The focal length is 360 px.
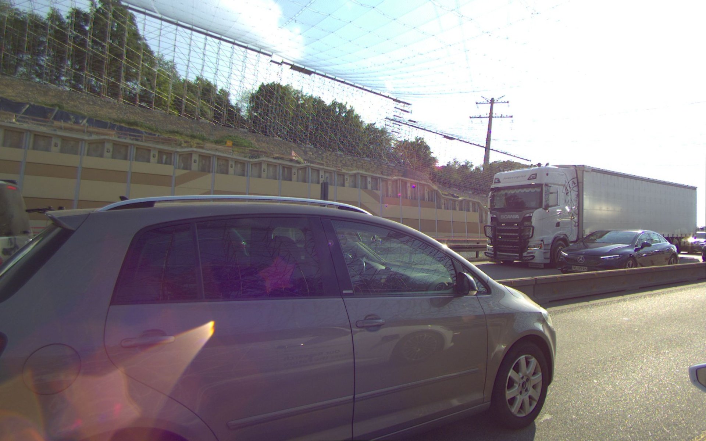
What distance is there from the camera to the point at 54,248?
150 cm

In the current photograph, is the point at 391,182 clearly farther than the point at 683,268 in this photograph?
Yes

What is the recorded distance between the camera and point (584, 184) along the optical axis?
14.9 m

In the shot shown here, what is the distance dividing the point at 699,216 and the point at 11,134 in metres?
63.5

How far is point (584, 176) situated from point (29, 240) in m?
17.3

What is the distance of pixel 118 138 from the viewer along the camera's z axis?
4520 centimetres

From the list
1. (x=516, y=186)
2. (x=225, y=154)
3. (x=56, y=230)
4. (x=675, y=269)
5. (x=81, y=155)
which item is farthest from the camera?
(x=225, y=154)

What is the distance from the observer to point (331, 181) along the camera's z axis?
203ft

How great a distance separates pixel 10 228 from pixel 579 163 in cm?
1698

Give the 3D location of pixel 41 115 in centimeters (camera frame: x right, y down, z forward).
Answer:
(-3728, -1221, 4294)

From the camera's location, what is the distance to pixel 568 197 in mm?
14311

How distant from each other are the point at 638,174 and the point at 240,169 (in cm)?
4810

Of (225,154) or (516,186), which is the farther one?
(225,154)

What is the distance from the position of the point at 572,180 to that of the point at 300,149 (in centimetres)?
6861

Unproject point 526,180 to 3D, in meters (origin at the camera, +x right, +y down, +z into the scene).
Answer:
(6.44, -1.56, 13.69)

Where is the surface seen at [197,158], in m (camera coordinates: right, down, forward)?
(-22.24, -8.75, 50.77)

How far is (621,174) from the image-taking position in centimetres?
1679

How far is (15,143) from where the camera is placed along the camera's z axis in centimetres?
4056

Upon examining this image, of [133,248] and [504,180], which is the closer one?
[133,248]

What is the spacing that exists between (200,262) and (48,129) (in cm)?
5280

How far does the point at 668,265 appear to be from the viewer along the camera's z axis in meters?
10.7

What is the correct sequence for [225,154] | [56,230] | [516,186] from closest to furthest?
[56,230] < [516,186] < [225,154]

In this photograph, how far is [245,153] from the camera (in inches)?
2181
